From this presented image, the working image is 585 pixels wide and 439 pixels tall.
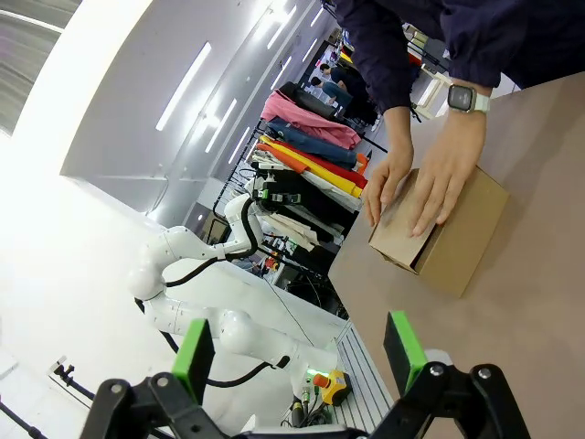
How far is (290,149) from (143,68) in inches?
59.42

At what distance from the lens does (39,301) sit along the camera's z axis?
1801 mm

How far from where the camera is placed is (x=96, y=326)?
184.9 centimetres

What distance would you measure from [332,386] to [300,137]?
5.205ft

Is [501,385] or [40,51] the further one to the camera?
[40,51]

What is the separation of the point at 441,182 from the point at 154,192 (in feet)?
14.084

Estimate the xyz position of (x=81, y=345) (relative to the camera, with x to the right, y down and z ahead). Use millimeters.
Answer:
(-1428, 809, 1813)

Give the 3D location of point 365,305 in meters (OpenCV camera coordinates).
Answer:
(0.168, 0.190, 0.752)

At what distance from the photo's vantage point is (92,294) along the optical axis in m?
1.873

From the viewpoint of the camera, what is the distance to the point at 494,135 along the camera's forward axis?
1.742 ft

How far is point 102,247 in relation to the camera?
6.289ft

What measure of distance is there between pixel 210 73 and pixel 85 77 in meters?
2.217

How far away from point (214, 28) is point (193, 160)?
2.369 m

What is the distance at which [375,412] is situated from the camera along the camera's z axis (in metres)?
0.688

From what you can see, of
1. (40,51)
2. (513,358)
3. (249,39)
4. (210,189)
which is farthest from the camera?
(210,189)

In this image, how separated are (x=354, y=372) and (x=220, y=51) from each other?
13.133ft

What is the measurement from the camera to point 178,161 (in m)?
4.510

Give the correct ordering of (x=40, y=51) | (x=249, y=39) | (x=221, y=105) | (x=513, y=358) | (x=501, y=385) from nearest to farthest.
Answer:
(x=501, y=385), (x=513, y=358), (x=40, y=51), (x=249, y=39), (x=221, y=105)

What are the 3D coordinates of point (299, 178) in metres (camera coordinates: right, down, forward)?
(0.037, -0.297, 2.110)

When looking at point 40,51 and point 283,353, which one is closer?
point 283,353

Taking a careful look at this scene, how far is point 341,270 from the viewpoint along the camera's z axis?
1047mm

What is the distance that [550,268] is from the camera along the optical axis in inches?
11.68

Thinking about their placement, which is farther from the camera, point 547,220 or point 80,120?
point 80,120
